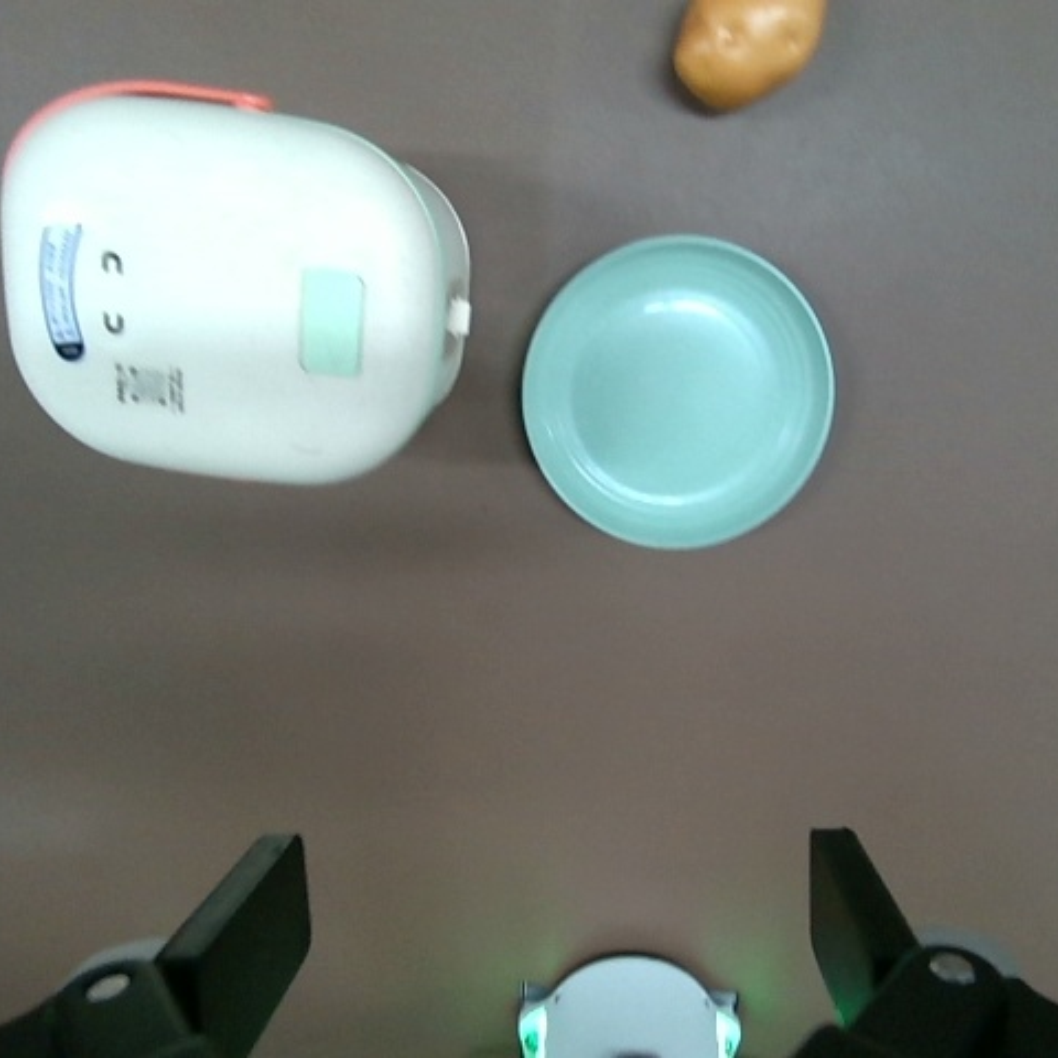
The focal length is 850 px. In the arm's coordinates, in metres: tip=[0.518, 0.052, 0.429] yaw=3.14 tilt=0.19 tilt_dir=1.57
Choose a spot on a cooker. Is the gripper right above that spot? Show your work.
Cooker: pixel (239, 287)
Spot straight below the gripper: (606, 411)
Gap right in the picture: about -0.151 m
Gap up in the picture: about 0.089 m
Picture right, in the arm's axes = (cos(yaw), sin(yaw)) = (cos(3.14), sin(3.14)) = (-1.000, 0.002)
Picture up, in the arm's axes = (-sin(yaw), cos(yaw)) = (-0.002, -1.000)
Move = gap right * picture right + gap up * picture up = -0.151 * (-1.000, 0.002) + 0.089 * (-0.002, -1.000) = (0.151, -0.089) m
New position = tip + move = (0.518, 0.052) + (0.151, -0.089) = (0.669, -0.037) m
Distance to move = sqrt(0.151^2 + (-0.089)^2) = 0.175 m
Lined up (within 0.02 m)? 0.175 >= 0.02, so no
